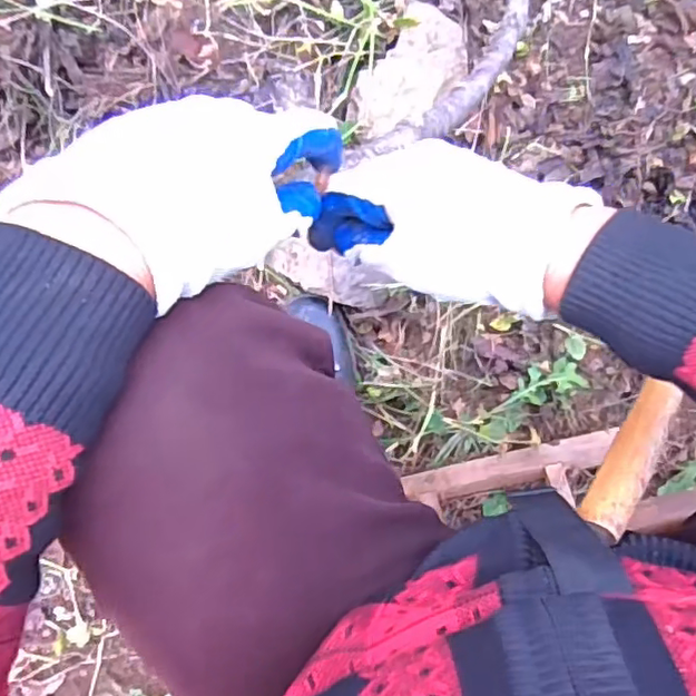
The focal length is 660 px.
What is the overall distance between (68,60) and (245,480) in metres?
0.612

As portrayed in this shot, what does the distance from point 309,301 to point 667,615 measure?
52.8 cm

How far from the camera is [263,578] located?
0.300 m

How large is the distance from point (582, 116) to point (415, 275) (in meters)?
0.459

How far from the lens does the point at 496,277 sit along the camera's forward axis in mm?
322

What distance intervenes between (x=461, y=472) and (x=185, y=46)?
1.776 ft

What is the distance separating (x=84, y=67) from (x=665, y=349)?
2.218 ft

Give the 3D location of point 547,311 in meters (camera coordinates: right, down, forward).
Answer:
(0.098, -0.018, 0.318)

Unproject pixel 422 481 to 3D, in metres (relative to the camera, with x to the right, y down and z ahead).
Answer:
(0.084, 0.150, 0.728)

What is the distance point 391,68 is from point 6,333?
1.747 ft

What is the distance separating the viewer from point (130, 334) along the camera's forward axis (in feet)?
0.819

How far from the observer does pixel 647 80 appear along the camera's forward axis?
686mm

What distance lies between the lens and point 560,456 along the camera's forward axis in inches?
27.32

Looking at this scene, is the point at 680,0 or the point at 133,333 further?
the point at 680,0

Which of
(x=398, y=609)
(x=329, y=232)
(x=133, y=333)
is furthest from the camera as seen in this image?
(x=329, y=232)

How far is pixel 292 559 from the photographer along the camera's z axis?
1.006 ft

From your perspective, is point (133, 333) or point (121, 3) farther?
point (121, 3)

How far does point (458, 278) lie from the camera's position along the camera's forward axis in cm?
33.2

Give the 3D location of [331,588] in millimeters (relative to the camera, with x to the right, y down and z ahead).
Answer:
(-8, 121, 327)

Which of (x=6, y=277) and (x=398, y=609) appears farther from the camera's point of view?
(x=398, y=609)

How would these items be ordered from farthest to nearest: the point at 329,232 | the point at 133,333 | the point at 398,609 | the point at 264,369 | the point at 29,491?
1. the point at 329,232
2. the point at 398,609
3. the point at 264,369
4. the point at 133,333
5. the point at 29,491

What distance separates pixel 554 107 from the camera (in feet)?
2.298

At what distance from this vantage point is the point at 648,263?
28.4 centimetres
